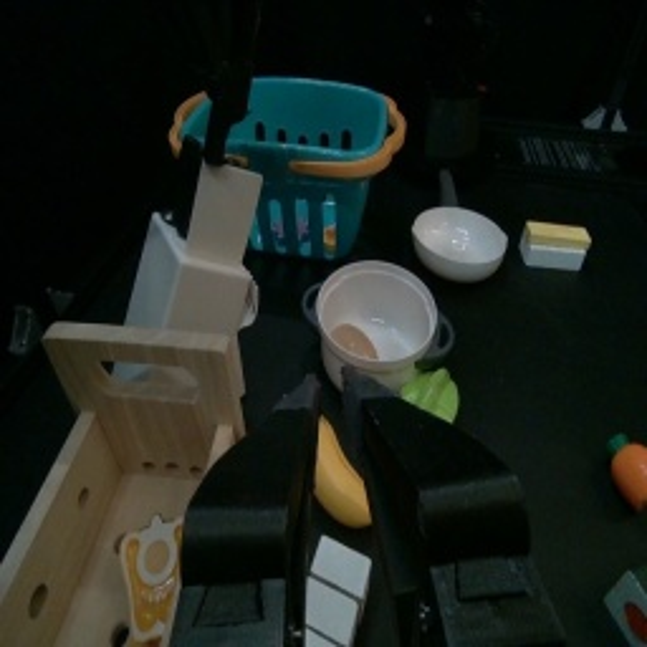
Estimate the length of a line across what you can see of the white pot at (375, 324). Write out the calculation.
True size ≈ 11.2 cm
Edges: (319, 327), (438, 327)
Size in the image = 438 - 319 = 119 px
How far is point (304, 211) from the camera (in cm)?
46.6
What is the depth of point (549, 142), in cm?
74.4
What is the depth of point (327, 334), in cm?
35.8
